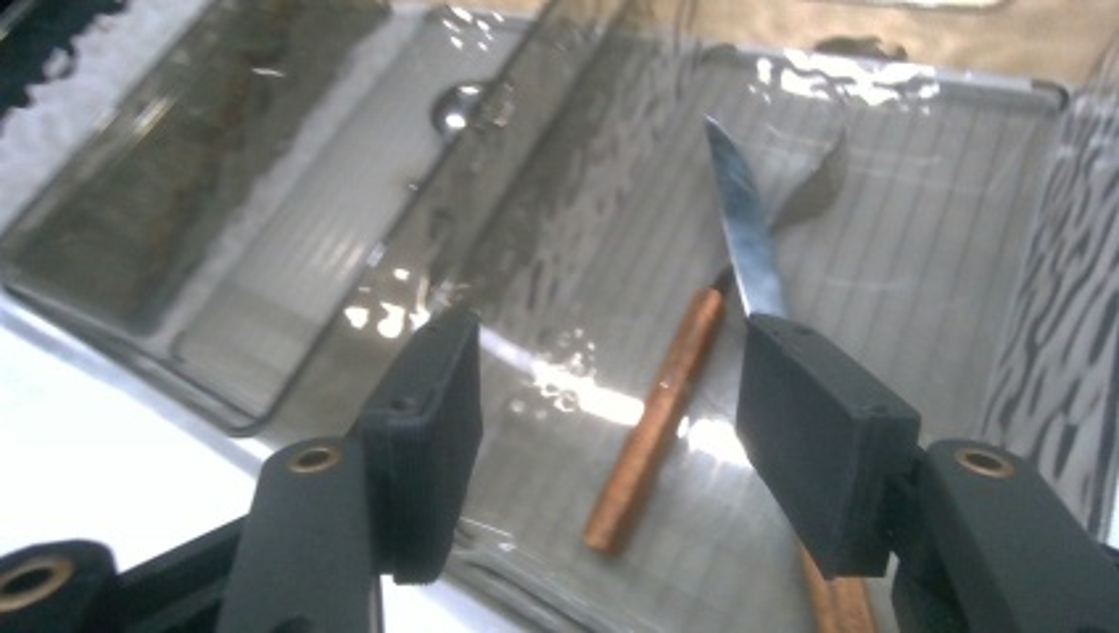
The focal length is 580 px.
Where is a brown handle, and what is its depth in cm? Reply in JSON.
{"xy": [632, 481], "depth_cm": 19.0}
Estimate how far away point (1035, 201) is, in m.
0.211
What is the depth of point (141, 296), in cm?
28.3
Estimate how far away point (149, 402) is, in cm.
27.3
